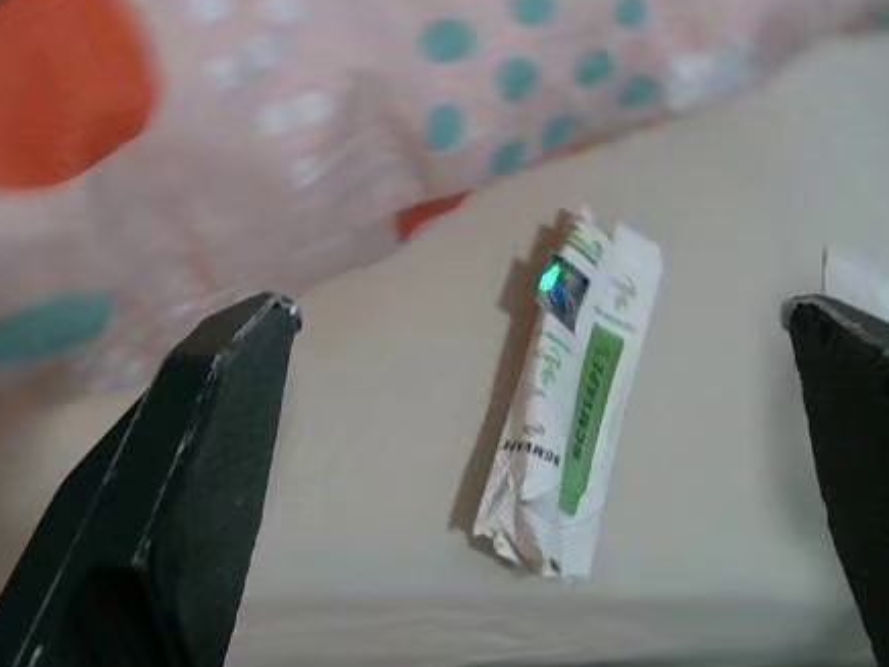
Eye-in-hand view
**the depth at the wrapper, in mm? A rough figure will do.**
Approximately 335 millimeters.

